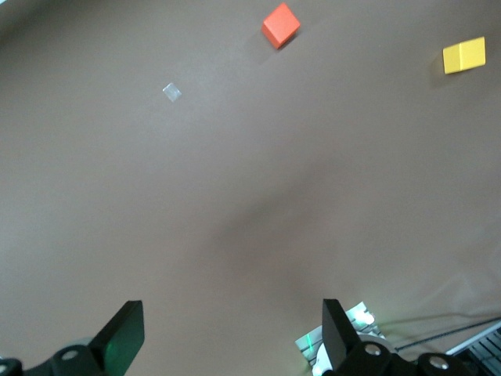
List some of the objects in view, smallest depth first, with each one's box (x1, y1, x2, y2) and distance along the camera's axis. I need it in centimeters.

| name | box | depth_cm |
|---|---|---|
| red cube | [261, 2, 301, 49] | 54.0 |
| yellow block | [443, 37, 486, 74] | 59.0 |
| small clear plastic square | [163, 83, 182, 103] | 59.6 |

